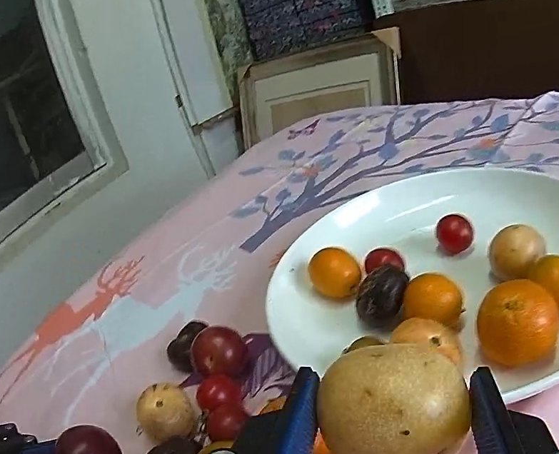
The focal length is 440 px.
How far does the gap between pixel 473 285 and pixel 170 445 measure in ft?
0.749

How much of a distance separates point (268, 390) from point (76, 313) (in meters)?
0.303

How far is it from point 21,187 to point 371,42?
140.0cm

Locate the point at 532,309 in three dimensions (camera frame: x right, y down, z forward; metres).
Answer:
(0.127, 0.041, 0.194)

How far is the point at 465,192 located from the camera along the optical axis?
36.1cm

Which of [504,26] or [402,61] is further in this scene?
[402,61]

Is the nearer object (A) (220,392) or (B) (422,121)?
(A) (220,392)

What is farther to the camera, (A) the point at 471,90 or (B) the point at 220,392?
(A) the point at 471,90

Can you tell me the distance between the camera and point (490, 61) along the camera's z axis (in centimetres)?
107.5

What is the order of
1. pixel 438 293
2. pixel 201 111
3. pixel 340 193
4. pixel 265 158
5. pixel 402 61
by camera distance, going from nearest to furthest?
pixel 438 293
pixel 340 193
pixel 265 158
pixel 402 61
pixel 201 111

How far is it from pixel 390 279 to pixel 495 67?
1.073 m

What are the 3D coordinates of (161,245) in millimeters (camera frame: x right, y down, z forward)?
(-148, 20, 538)

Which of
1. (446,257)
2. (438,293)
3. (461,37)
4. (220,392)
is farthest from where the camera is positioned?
(461,37)

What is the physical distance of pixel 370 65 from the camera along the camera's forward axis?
127.7cm

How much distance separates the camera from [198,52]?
1563 mm

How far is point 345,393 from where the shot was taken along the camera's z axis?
106 millimetres

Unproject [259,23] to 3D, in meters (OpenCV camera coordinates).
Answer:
(-0.119, -0.801, 1.630)

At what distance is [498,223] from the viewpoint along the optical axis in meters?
0.326

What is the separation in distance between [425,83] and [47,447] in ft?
4.241

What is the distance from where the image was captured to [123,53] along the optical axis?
136.9cm

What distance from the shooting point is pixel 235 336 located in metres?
0.297

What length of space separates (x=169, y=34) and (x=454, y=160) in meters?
1.311

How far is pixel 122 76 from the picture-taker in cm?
138.1
